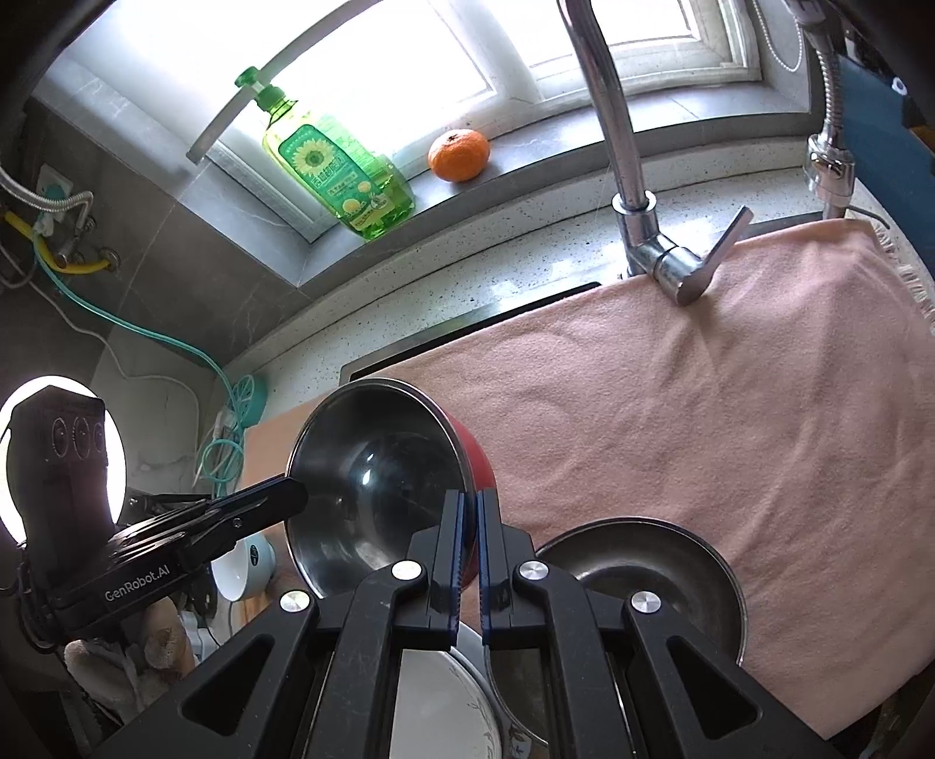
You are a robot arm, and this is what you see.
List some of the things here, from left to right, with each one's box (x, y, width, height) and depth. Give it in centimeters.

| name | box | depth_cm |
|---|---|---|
| teal cable | [199, 374, 58, 123] | 57.1 |
| white cup | [211, 532, 64, 70] | 36.1 |
| green dish soap bottle | [236, 67, 178, 173] | 34.7 |
| dark metal bowl | [286, 378, 207, 219] | 18.2 |
| dark metal bowl | [485, 517, 262, 228] | 17.4 |
| chrome faucet | [557, 0, 196, 305] | 22.4 |

